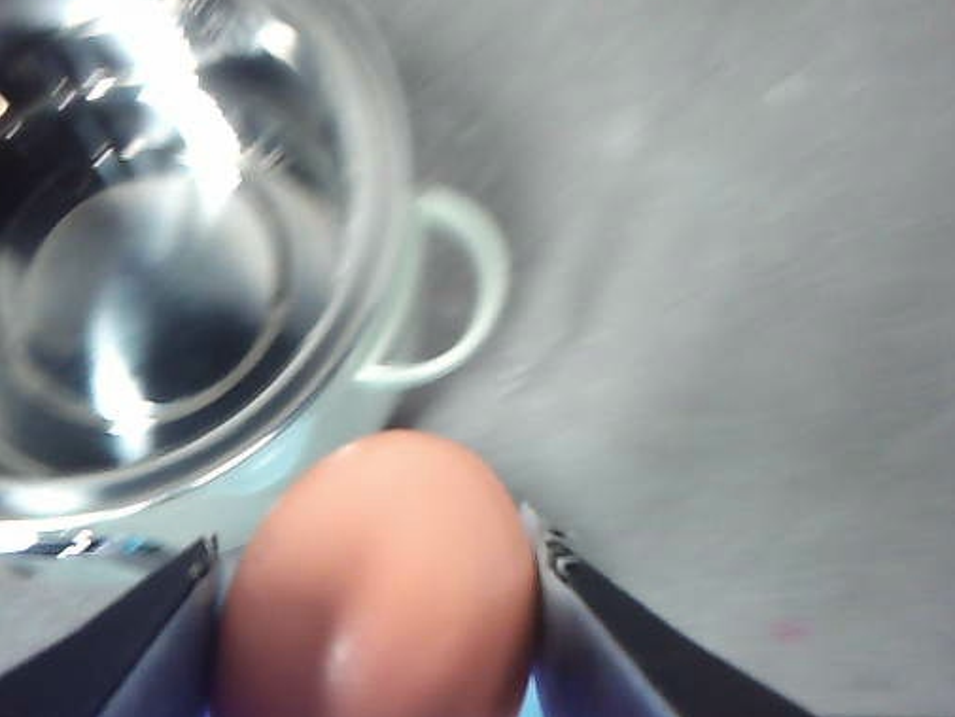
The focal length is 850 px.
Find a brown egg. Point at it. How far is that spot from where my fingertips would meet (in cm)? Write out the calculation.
Where the fingertips would meet: pixel (375, 555), depth: about 13.4 cm
Brown egg: pixel (381, 615), depth: about 10.6 cm
Ahead = object depth - fingertip depth = 10.6 - 13.4 = -2.8 cm
Right of the fingertips: about 0.1 cm
Down from the fingertips: about 0.2 cm
Distance = sqrt(ahead^2 + right^2 + down^2) = sqrt((-2.8)^2 + 0.1^2 + 0.2^2) = 2.8 cm
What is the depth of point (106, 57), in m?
0.358
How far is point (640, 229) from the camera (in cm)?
42.2
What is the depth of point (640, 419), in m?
0.398
